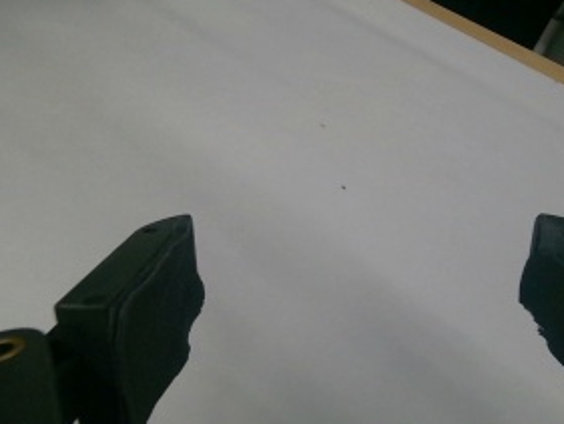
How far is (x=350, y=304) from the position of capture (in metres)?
0.18

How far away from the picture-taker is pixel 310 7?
0.37m

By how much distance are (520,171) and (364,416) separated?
187 millimetres

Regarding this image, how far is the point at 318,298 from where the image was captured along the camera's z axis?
0.577ft

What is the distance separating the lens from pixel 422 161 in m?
0.25

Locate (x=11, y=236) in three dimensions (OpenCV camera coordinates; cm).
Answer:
(-10.3, 0.9, 17.6)

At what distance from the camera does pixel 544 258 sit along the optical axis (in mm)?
82

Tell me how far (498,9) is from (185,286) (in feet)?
5.93

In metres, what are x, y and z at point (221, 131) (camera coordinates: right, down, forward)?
(-0.032, -0.043, 0.238)

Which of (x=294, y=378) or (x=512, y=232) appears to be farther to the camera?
(x=512, y=232)

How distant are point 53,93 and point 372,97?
18.6cm

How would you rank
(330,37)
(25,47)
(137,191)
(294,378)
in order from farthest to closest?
(330,37)
(25,47)
(137,191)
(294,378)

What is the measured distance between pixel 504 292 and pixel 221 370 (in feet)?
0.42

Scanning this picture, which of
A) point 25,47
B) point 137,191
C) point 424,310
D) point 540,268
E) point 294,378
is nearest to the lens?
point 540,268

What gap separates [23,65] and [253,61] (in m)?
0.13

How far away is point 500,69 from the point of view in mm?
350

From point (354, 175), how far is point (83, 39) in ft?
0.62

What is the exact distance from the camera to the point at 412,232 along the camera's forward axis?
8.17 inches

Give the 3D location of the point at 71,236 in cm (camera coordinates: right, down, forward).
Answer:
(-8.2, 1.0, 18.0)

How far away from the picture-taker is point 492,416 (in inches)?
5.96

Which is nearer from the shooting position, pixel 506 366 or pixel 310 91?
pixel 506 366

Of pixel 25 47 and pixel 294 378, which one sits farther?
pixel 25 47

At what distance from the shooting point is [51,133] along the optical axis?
21.8 centimetres
